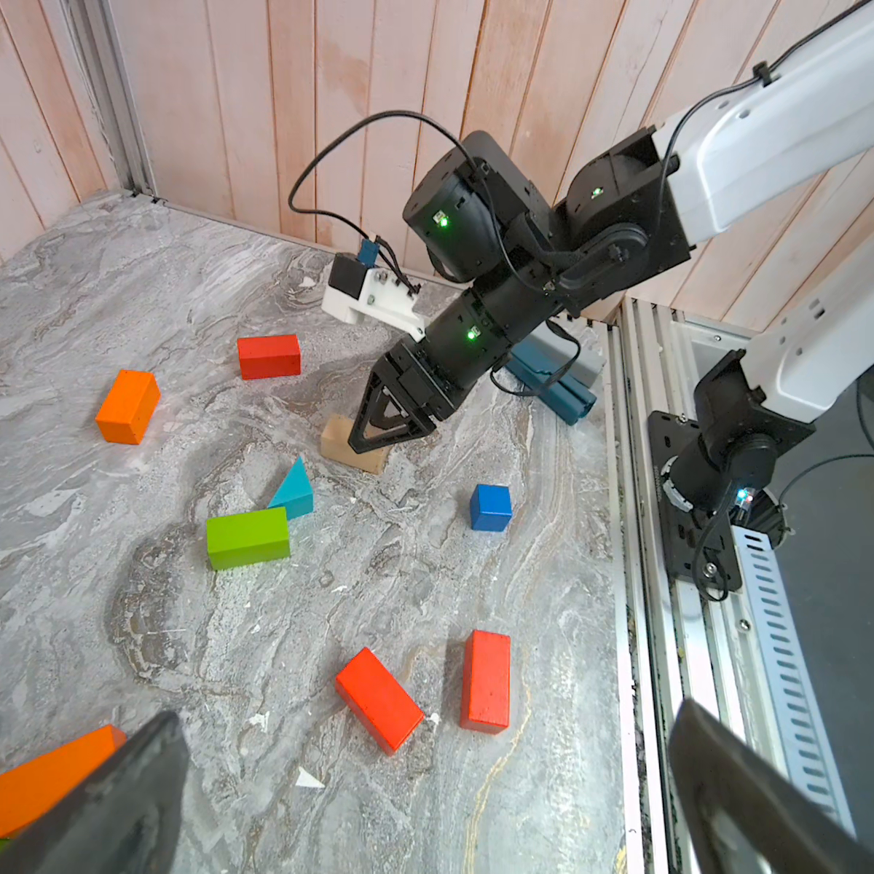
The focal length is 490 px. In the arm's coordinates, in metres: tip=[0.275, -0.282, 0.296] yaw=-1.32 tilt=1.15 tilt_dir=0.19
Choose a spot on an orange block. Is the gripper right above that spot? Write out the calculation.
Orange block: at (29, 790)
Where the gripper would land: (371, 823)
Error right in the picture ≈ -0.193 m
Error up in the picture ≈ 0.010 m
Picture right, in the arm's axes = (cos(yaw), sin(yaw)) = (cos(-1.32), sin(-1.32)) = (0.248, -0.969)
Picture up, in the arm's axes = (-sin(yaw), cos(yaw)) = (0.969, 0.248)
Move = error right × picture right + error up × picture up = -0.193 × (0.248, -0.969) + 0.010 × (0.969, 0.248) = (-0.038, 0.189) m
New position = tip + move = (0.275, -0.282) + (-0.038, 0.189) = (0.237, -0.093) m
Length of the move = √((-0.038)² + 0.189²) = 0.193 m
Lined up (within 0.02 m)? 0.193 ≥ 0.02, so no
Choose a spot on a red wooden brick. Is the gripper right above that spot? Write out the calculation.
Red wooden brick: at (364, 681)
Where the gripper would land: (371, 823)
Error right in the picture ≈ -0.011 m
Error up in the picture ≈ 0.072 m
Picture right, in the arm's axes = (cos(yaw), sin(yaw)) = (cos(-1.32), sin(-1.32)) = (0.248, -0.969)
Picture up, in the arm's axes = (-sin(yaw), cos(yaw)) = (0.969, 0.248)
Move = error right × picture right + error up × picture up = -0.011 × (0.248, -0.969) + 0.072 × (0.969, 0.248) = (0.067, 0.029) m
New position = tip + move = (0.275, -0.282) + (0.067, 0.029) = (0.342, -0.253) m
Length of the move = √(0.067² + 0.029²) = 0.073 m
Lined up (within 0.02 m)? 0.073 ≥ 0.02, so no
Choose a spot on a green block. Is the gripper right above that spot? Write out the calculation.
Green block: at (247, 538)
Where the gripper would land: (371, 823)
Error right in the picture ≈ -0.108 m
Error up in the picture ≈ 0.164 m
Picture right, in the arm's axes = (cos(yaw), sin(yaw)) = (cos(-1.32), sin(-1.32)) = (0.248, -0.969)
Picture up, in the arm's axes = (-sin(yaw), cos(yaw)) = (0.969, 0.248)
Move = error right × picture right + error up × picture up = -0.108 × (0.248, -0.969) + 0.164 × (0.969, 0.248) = (0.132, 0.145) m
New position = tip + move = (0.275, -0.282) + (0.132, 0.145) = (0.407, -0.137) m
Length of the move = √(0.132² + 0.145²) = 0.196 m
Lined up (within 0.02 m)? 0.196 ≥ 0.02, so no
